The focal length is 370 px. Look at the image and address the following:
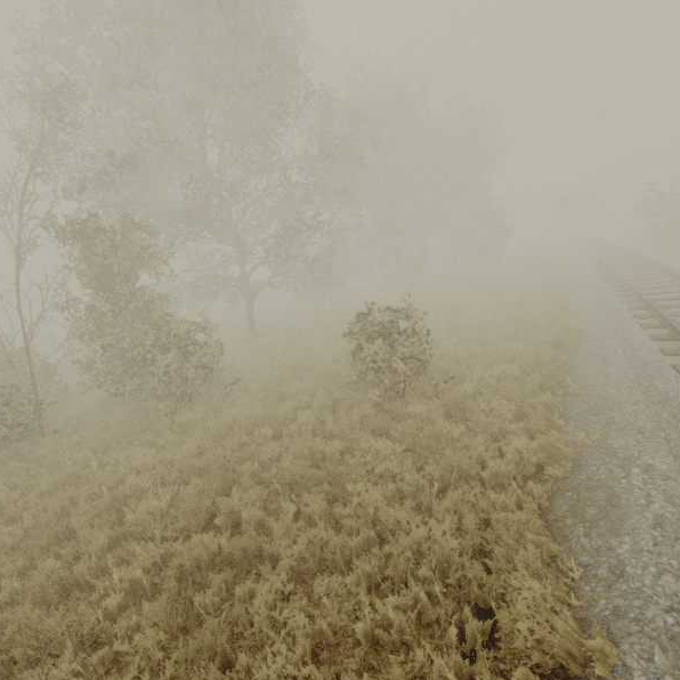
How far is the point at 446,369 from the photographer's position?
9.55 metres

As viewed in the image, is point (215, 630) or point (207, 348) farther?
point (207, 348)

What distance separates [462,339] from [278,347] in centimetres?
715

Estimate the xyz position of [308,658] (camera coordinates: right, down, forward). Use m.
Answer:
(-0.29, 2.90, 3.26)

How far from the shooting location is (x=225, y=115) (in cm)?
1329

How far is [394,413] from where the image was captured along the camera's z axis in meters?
7.43

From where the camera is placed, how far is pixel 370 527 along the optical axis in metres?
4.92

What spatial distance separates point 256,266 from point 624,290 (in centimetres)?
1474

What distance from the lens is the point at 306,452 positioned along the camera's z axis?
641cm

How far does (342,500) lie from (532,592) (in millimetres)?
2981

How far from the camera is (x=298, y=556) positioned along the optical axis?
427cm

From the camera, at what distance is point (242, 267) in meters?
17.9

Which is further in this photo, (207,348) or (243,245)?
(243,245)

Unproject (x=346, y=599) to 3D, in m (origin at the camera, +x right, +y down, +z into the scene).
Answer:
(0.07, 2.98, 4.13)

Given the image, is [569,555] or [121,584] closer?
[569,555]

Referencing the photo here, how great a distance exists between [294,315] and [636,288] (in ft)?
53.4

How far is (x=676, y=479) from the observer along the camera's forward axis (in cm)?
438

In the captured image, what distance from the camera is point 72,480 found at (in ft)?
24.3

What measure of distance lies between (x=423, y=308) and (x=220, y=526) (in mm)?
14545

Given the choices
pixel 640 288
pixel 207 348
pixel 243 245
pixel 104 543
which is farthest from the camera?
pixel 243 245

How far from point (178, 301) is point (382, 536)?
16994mm

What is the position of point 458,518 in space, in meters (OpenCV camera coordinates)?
(1.55, 2.37, 4.82)

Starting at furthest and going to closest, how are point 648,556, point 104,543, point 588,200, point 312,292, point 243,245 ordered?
1. point 588,200
2. point 312,292
3. point 243,245
4. point 104,543
5. point 648,556
